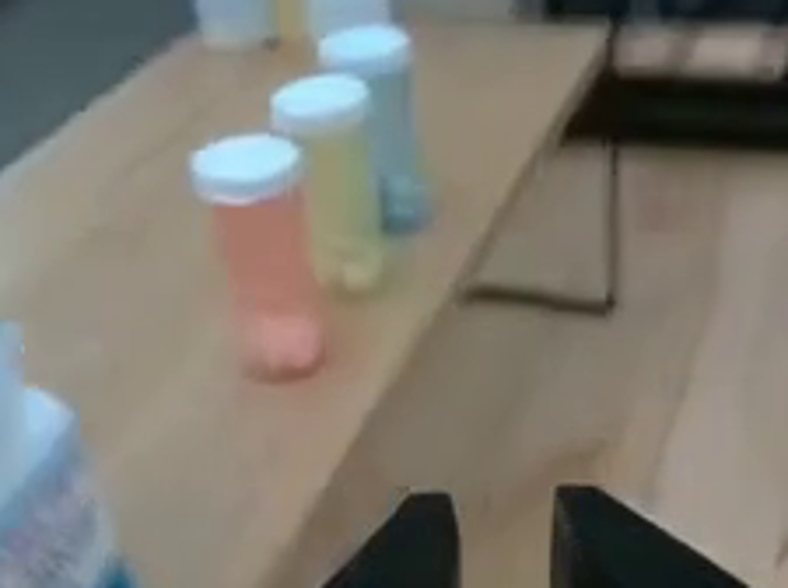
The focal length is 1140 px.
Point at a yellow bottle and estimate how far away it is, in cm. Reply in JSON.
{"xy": [323, 103], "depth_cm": 30.5}
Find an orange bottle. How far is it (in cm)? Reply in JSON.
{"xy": [246, 169], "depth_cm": 27.6}
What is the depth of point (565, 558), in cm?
9.5
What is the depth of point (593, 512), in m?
0.099
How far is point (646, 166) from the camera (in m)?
0.691
